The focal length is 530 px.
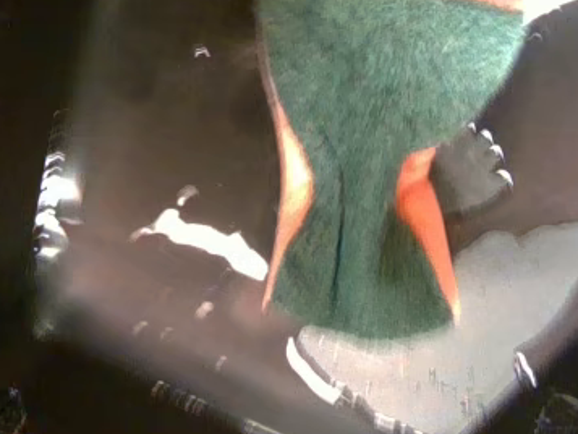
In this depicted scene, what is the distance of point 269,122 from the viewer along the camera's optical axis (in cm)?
14.7

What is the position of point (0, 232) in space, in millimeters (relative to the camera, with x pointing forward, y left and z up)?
(159, 88, -5)

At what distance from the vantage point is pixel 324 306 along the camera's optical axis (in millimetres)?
139

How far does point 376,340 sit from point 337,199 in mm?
41

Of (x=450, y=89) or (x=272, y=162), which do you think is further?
(x=272, y=162)

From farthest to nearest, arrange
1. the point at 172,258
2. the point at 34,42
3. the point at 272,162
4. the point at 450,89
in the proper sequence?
the point at 172,258 → the point at 272,162 → the point at 34,42 → the point at 450,89

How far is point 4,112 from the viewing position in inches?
5.30

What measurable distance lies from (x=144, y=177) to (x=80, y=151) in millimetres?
22

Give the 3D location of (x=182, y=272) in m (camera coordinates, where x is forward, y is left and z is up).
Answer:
(0.177, 0.036, -0.019)

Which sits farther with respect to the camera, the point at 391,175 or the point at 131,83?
the point at 131,83

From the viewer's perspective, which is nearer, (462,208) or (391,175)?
(391,175)

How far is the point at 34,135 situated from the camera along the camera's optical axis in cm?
15.2

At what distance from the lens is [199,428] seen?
0.652ft

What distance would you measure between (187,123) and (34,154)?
0.048m

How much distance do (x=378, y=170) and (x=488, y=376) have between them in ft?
0.315

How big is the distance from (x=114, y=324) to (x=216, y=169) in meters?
0.079

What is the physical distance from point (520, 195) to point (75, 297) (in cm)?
15.4

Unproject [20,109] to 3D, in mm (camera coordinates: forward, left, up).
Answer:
(140, 72, 29)

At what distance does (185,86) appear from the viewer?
14.7 centimetres

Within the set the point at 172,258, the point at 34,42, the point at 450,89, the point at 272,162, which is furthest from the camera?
the point at 172,258

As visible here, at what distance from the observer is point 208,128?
15.2 centimetres

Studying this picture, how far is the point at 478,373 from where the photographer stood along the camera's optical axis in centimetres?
17.4

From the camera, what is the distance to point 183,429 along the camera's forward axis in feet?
0.643
